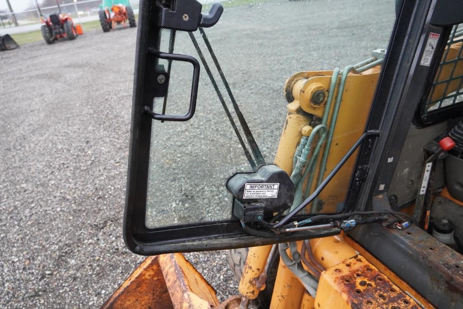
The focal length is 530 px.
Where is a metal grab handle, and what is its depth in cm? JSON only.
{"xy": [193, 87], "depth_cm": 148.8}
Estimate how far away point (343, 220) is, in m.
1.776
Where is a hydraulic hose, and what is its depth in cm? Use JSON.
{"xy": [298, 271], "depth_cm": 191.5}
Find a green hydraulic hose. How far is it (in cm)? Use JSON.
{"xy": [332, 130], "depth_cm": 186.1}
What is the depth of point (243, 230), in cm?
167.8
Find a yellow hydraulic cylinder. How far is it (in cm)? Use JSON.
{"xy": [291, 135], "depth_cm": 188.3}
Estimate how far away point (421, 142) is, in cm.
189.3
